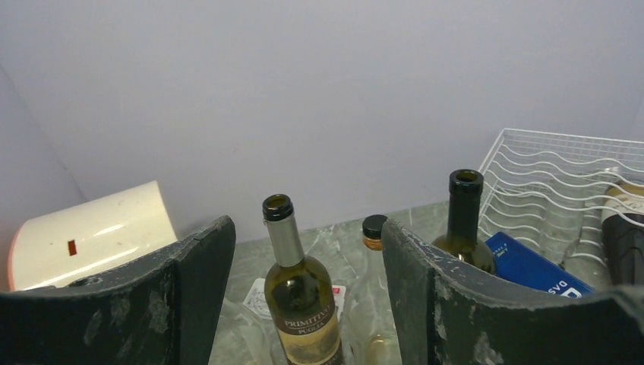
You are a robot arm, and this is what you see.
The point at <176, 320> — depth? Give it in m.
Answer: 0.089 m
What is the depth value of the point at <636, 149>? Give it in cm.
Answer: 56.8 cm
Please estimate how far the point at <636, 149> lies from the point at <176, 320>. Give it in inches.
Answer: 30.2 in
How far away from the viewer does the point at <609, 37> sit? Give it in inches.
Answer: 24.7 in
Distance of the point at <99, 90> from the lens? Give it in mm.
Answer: 558 mm
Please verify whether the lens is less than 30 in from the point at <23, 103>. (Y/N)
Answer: Y
